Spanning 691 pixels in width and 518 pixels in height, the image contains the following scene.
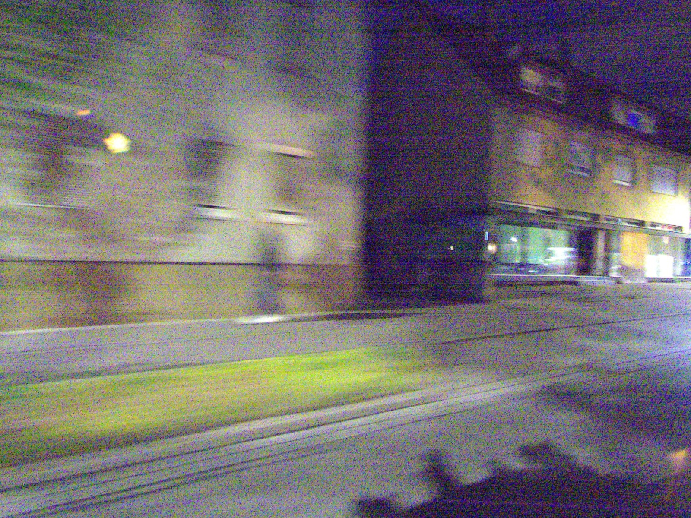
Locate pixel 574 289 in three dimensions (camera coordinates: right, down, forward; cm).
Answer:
(807, 105, 1517)

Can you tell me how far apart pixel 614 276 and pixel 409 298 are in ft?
52.0

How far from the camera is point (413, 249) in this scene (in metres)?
20.4

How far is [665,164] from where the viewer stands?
81.5 feet

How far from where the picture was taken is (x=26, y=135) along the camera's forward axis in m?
6.54

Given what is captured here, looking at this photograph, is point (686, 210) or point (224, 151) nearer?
point (224, 151)

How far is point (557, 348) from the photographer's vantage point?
22.2 ft

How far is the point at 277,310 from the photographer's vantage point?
7.97 m

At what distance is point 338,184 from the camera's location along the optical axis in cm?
950

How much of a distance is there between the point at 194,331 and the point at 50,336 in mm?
1975

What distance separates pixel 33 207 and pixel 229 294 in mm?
3424

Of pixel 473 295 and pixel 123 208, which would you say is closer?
pixel 123 208

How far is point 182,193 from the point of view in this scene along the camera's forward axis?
776 cm

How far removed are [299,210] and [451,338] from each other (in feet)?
13.3

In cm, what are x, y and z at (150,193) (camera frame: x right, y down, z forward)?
(-344, -112, 746)

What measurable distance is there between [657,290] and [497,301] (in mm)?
8626

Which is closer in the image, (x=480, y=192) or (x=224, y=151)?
(x=224, y=151)

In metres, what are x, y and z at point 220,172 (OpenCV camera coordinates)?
(-2.42, -1.60, 8.21)

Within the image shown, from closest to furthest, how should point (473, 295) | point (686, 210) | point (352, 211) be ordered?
point (352, 211) → point (473, 295) → point (686, 210)

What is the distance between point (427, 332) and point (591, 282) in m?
14.4

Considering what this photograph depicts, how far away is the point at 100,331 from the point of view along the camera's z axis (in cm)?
664

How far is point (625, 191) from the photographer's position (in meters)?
22.5

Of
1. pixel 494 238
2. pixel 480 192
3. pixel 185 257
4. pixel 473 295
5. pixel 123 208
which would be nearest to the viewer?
pixel 123 208
